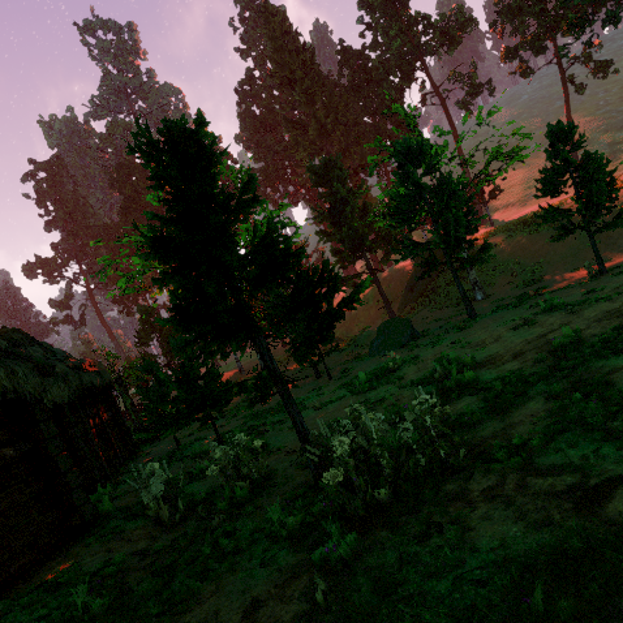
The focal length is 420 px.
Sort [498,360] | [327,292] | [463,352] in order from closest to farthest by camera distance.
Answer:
[327,292] → [498,360] → [463,352]

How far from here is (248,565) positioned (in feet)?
16.4

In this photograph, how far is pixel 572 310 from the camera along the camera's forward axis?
36.3 feet

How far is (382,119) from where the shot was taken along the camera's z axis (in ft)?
159

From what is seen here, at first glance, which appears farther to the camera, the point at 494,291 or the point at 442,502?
the point at 494,291

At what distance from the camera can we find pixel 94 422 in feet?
52.9

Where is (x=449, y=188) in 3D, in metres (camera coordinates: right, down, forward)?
(6.01, -5.24, 18.17)

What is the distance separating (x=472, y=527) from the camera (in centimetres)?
368

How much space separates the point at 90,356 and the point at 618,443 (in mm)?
74102

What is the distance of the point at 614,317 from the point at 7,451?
1270cm

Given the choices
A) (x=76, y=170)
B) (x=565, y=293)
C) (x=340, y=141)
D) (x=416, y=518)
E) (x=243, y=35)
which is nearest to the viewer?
(x=416, y=518)

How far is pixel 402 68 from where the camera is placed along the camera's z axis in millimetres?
43302

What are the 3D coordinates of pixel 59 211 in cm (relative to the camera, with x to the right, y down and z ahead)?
(-3426, -1323, 6191)

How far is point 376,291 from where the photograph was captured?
40.3 meters

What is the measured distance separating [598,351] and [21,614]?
9731 mm

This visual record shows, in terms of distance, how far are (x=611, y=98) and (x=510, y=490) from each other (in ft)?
252

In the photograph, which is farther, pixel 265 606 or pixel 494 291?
pixel 494 291

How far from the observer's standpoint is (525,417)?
220 inches

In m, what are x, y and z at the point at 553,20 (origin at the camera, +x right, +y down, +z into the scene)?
(19.21, -22.80, 33.72)

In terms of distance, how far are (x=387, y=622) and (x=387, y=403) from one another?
746cm

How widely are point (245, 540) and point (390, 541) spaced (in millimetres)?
2601

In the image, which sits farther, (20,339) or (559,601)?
(20,339)

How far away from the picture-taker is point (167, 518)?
7.37m
